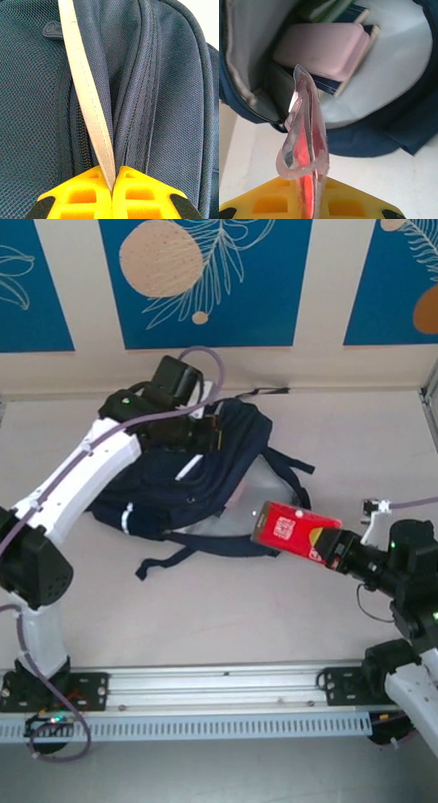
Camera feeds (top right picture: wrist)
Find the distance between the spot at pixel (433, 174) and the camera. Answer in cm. roughly 26.0 centimetres
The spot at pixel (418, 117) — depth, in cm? roughly 25.6 centimetres
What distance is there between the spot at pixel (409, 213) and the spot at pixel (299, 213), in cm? roughly 24.7 centimetres
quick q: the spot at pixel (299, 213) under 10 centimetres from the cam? yep
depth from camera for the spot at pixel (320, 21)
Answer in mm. roughly 367 millimetres
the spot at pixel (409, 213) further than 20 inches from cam nope
